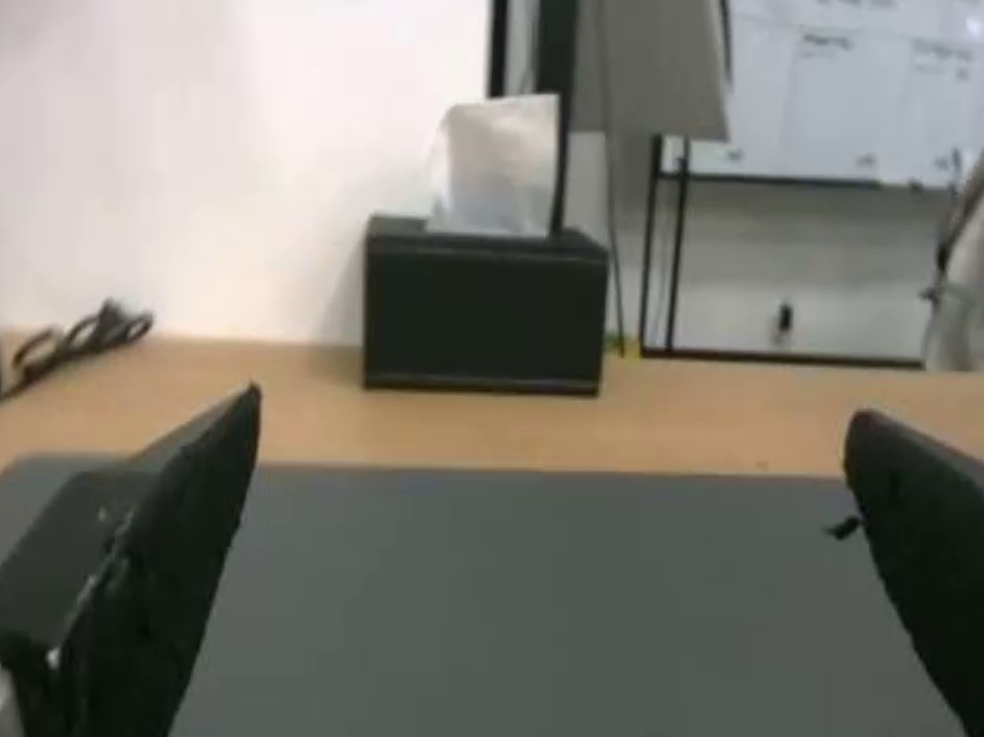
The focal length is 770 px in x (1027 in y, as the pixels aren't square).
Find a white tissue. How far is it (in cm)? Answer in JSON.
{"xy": [494, 145], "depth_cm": 62.5}
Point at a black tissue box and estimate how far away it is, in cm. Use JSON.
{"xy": [469, 313], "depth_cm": 63.9}
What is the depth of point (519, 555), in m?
0.43
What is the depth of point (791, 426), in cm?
62.9
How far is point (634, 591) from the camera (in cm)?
40.6
